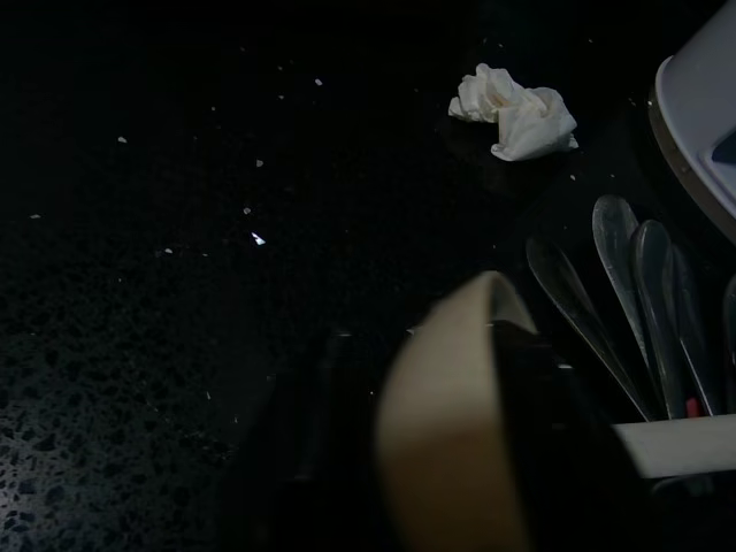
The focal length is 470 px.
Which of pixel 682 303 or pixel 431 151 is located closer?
pixel 682 303

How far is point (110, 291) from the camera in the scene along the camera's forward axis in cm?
14.8

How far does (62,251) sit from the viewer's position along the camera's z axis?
150 mm

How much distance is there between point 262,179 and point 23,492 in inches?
4.95

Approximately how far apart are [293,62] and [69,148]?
112 mm

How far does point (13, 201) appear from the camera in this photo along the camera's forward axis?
0.154m

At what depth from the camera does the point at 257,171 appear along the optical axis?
0.191 m

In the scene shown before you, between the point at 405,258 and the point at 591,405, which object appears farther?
the point at 405,258

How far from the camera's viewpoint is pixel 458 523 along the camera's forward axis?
0.236 ft

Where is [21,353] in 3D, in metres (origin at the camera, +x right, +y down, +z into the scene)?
(-0.100, 0.023, 0.132)

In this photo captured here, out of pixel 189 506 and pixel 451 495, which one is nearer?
pixel 451 495

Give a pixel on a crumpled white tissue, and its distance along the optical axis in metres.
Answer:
(514, 113), 0.241 metres

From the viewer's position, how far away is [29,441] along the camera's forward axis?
0.121m

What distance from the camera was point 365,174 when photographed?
0.206 m

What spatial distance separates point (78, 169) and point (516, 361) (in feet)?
0.542

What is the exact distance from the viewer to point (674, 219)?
26.1 cm

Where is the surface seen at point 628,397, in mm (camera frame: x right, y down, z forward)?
(96, 46, 174)

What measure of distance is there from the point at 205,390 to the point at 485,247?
12.9cm
